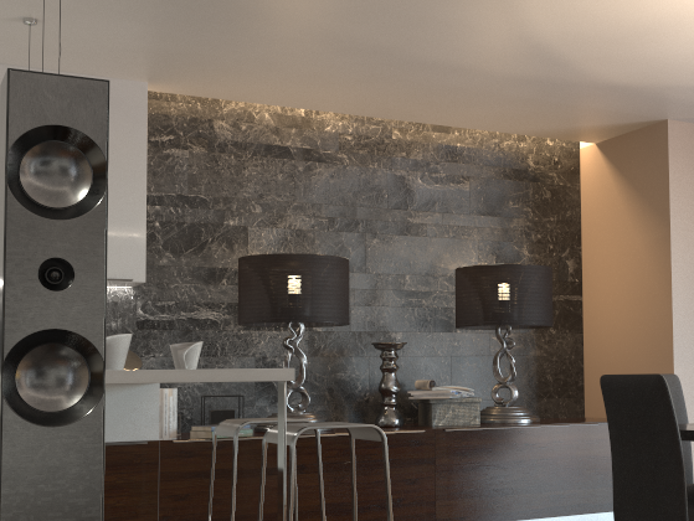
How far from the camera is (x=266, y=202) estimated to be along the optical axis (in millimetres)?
6449

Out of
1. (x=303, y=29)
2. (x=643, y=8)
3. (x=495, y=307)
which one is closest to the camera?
(x=643, y=8)

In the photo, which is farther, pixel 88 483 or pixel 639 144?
pixel 639 144

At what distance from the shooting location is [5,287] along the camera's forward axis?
44.4 inches

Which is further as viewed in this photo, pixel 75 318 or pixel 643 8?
pixel 643 8

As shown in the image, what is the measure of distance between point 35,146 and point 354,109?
5.27m

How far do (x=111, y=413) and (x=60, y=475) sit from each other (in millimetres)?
4314

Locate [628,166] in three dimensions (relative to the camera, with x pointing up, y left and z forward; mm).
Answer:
(598, -1767, 6734)

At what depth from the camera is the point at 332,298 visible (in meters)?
5.89

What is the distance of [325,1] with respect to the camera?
458 cm

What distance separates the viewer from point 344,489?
5.70 m

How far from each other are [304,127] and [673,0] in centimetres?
272

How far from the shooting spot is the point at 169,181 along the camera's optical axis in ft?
20.6

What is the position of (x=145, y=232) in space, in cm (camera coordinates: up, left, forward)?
(14, 100, 584)

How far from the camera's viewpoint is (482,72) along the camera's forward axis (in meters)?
5.53

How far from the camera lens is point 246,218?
252 inches

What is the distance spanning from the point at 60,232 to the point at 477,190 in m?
5.93

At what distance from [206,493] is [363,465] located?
0.81 metres

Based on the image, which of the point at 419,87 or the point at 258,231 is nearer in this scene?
the point at 419,87

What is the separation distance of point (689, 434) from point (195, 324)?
3.21 meters

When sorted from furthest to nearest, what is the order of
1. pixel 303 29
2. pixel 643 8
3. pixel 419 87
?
1. pixel 419 87
2. pixel 303 29
3. pixel 643 8

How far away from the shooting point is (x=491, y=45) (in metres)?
5.07

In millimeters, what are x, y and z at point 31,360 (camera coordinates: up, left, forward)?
(-99, 304, 1144)
